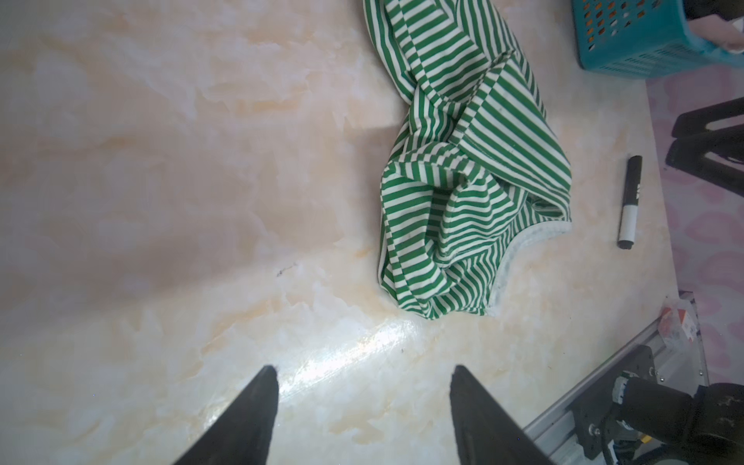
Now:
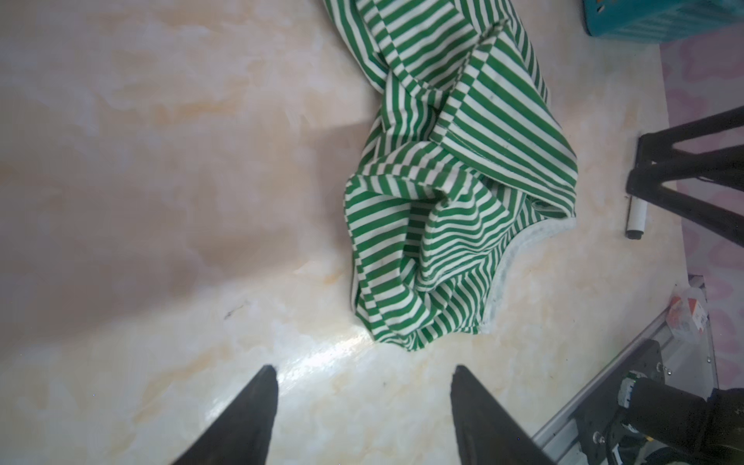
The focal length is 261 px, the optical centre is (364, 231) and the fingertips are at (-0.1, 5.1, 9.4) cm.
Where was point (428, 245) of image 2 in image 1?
[447, 223]
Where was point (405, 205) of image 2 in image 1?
[429, 191]
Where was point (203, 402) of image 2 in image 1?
[256, 344]
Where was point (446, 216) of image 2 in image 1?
[464, 197]
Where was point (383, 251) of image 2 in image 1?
[410, 227]
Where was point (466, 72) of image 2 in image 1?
[481, 88]
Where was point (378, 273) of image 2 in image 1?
[406, 244]
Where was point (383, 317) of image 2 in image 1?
[408, 283]
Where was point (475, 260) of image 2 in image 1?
[484, 245]
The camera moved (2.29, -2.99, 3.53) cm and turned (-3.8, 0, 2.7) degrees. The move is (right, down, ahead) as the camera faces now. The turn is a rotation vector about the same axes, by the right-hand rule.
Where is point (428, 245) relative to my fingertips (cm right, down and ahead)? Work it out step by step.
In image 1: (447, 223)
Lens distortion: small
With the camera's turn undone = (447, 223) rotated by (3.8, 0, -2.7) degrees = (447, 202)
Parallax in y = 202 - 245 = -43 px
Pixels from centre = 202 - 231 = -29 px
Depth = (focal length * move down - pixels from centre * move ahead) / parallax = (261 * (-2.99) - (-29) * 3.53) / (-43) = (-780.39 - (-102.37)) / (-43) = -678.02 / (-43) = 15.8 cm
Right of the camera = (x - centre x) * depth / focal length = (428 - 364) * 15.8 / 261 = 3.9 cm
Down from the camera = (y - centre y) * depth / focal length = (245 - 231) * 15.8 / 261 = 0.8 cm
Offset = (right, down, depth) - fingertips = (3.9, 0.8, 15.8) - (-0.1, 5.1, 9.4) = (4.0, -4.3, 6.4) cm
Between the fingers? no
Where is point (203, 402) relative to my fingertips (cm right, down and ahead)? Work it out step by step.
In image 1: (256, 344)
Lens distortion: small
With the camera's turn undone = (256, 344) rotated by (3.8, 0, -2.7) degrees = (264, 329)
Parallax in y = 329 - 402 = -73 px
Pixels from centre = 329 - 231 = 98 px
Depth = (focal length * move down - pixels from centre * move ahead) / parallax = (261 * (-2.99) - 98 * 3.53) / (-73) = (-780.39 - 345.94) / (-73) = -1126.33 / (-73) = 15.4 cm
Right of the camera ≈ -9.5 cm
Down from the camera ≈ 9.4 cm
Offset = (right, down, depth) - fingertips = (-9.5, 9.4, 15.4) - (-0.1, 5.1, 9.4) = (-9.4, 4.3, 6.0) cm
Between the fingers? no
